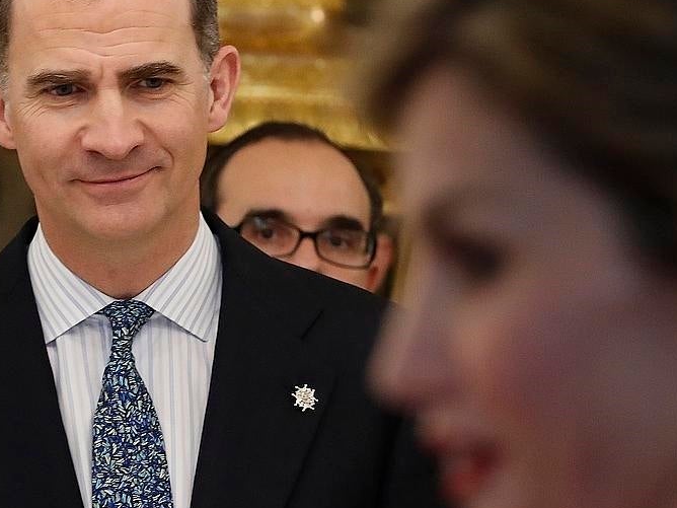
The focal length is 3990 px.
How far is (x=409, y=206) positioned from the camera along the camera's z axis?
2206 millimetres

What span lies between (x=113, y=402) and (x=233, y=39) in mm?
8933

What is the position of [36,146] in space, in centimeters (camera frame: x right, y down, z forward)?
(-44, -16, 585)

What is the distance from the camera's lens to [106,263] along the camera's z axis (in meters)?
5.71

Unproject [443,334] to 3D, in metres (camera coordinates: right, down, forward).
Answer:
(0.06, 0.04, 2.16)

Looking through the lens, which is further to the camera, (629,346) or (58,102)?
(58,102)

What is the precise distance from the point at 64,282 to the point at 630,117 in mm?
3802

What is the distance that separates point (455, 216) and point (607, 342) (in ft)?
0.39

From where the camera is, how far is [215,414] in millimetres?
5598

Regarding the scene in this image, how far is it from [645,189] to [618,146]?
0.11ft

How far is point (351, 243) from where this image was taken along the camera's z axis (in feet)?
30.2

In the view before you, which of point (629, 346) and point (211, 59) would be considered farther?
point (211, 59)

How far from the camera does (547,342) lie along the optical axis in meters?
2.08

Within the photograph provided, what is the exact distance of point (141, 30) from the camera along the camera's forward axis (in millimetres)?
5906

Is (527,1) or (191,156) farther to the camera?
(191,156)

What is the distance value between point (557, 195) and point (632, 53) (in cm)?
11

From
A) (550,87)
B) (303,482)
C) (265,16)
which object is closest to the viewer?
(550,87)

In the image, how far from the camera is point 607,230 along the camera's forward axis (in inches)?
81.1

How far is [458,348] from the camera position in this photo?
7.01 feet

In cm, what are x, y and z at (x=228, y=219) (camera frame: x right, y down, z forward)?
(-25, -8, 911)

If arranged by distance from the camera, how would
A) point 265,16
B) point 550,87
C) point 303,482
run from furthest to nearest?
point 265,16 > point 303,482 > point 550,87

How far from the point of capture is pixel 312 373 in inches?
227

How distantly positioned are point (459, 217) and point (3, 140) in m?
4.11
